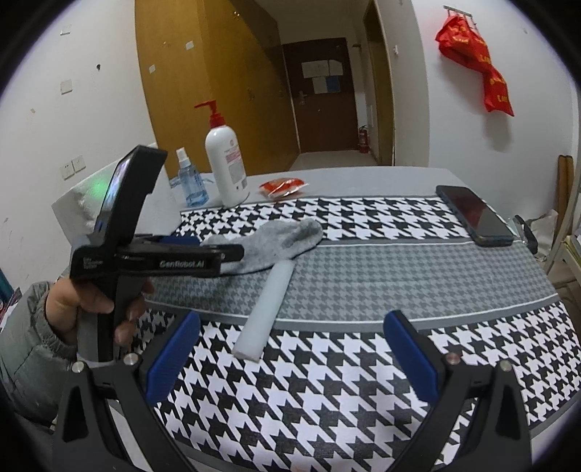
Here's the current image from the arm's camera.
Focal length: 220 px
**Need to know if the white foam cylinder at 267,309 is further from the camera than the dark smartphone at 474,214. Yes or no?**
No.

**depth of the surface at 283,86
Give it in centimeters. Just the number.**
272.9

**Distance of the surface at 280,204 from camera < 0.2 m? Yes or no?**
No.

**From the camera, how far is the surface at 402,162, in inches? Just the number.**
62.1

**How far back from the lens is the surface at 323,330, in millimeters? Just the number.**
170

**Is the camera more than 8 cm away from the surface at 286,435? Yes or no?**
Yes.

